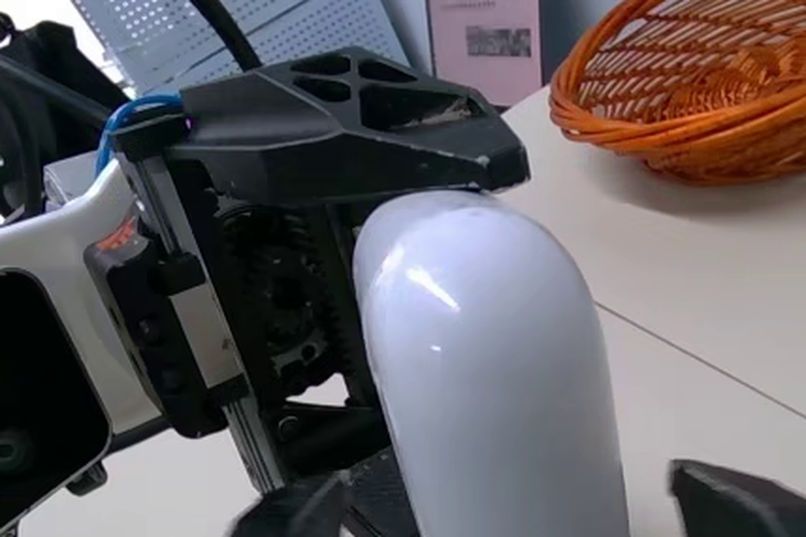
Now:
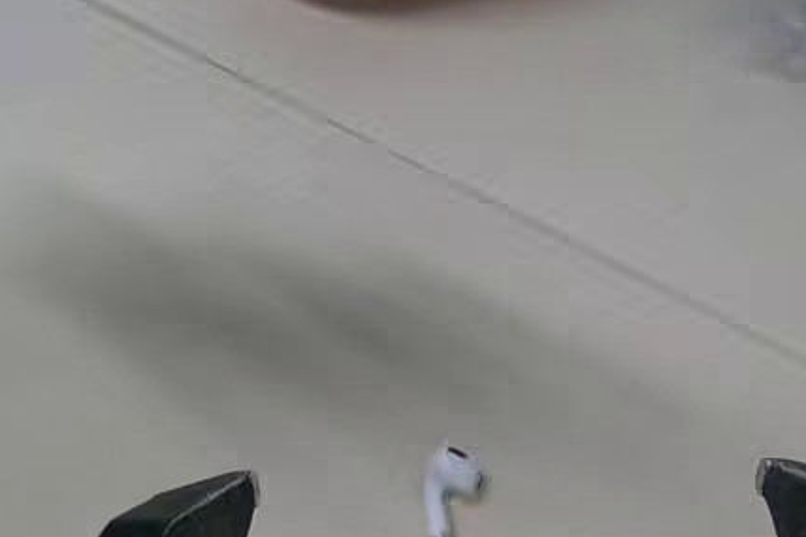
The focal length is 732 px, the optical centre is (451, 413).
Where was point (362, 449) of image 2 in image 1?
out of view
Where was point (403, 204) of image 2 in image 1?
[779, 454]
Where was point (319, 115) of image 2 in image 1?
[669, 339]
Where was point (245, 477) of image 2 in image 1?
on the gripper
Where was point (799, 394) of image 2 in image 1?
out of view
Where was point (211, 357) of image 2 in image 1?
out of view
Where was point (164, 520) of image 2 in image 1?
on the gripper
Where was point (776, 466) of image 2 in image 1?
on the gripper
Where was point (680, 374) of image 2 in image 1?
out of view
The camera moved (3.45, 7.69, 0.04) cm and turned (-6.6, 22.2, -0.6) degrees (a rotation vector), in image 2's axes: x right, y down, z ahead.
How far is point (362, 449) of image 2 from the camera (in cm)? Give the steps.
Match in image 1: out of view, so can't triangulate
Estimated depth: about 25.0 cm
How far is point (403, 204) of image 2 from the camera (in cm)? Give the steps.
Match in image 1: (779, 454)
Lens distortion: small
Without the rotation = (779, 454) rotated by (6.6, -22.2, 0.6) degrees = (476, 370)
Shift in y = 370 - 204 = 166 px
Pixels from centre = 370 - 413 = -43 px
Depth = (focal length * move down - pixels from centre * move ahead) / shift = (732 * 7.69 - (-43) * 0.04) / 166 = (5629.08 - (-1.72)) / 166 = 5630.8 / 166 = 33.9 cm
